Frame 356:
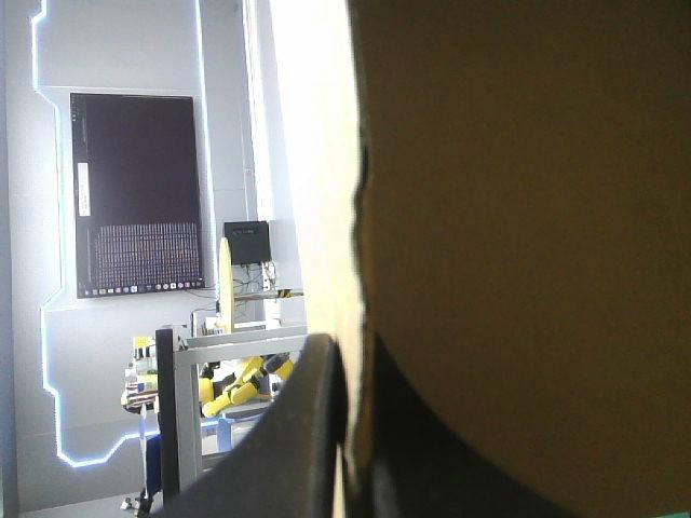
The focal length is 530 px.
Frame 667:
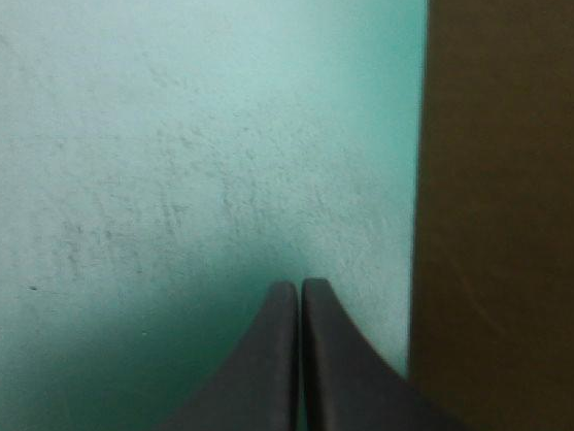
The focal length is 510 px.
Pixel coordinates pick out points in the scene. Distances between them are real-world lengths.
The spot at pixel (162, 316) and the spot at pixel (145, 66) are 0.2 m apart.
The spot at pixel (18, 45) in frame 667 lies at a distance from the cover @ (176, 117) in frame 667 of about 0.1 m.
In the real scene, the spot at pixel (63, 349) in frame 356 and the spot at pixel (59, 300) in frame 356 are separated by 0.3 m, point to point.
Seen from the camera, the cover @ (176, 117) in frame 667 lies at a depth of 0.4 m.
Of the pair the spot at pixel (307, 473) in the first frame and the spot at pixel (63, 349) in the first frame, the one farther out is the spot at pixel (63, 349) in the first frame.
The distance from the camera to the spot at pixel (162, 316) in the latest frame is 0.3 m.
